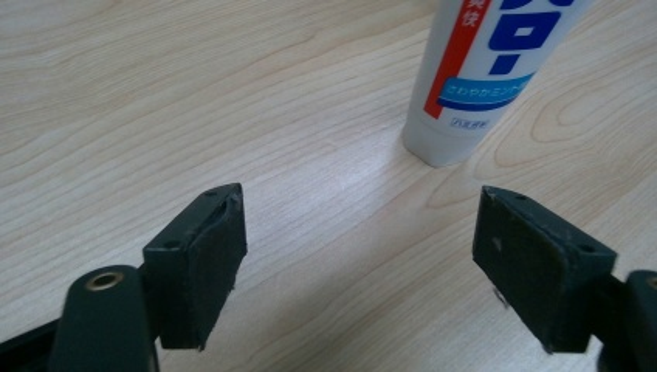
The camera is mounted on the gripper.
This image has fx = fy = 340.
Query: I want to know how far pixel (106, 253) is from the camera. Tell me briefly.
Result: Looks like 0.136 meters.
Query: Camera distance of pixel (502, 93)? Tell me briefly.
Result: Its depth is about 0.122 meters.
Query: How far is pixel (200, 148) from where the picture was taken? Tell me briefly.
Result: Pixel (200, 148) sits about 0.164 meters away.
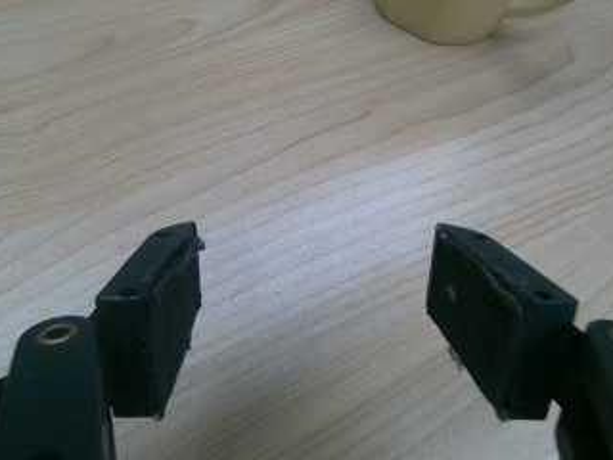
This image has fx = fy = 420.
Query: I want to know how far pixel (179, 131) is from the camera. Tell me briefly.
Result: Looks like 0.173 meters.
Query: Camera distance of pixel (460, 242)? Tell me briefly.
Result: Its depth is about 0.092 meters.
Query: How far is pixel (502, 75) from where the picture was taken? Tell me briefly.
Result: Pixel (502, 75) sits about 0.219 meters away.
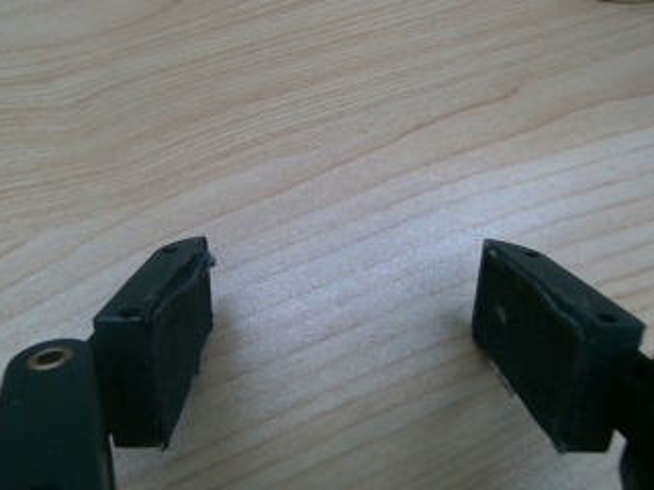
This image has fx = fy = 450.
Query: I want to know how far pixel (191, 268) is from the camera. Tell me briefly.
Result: Looks like 0.081 meters.
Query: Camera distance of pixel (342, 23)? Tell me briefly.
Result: Its depth is about 0.165 meters.
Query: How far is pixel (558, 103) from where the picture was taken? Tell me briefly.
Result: Pixel (558, 103) sits about 0.149 meters away.
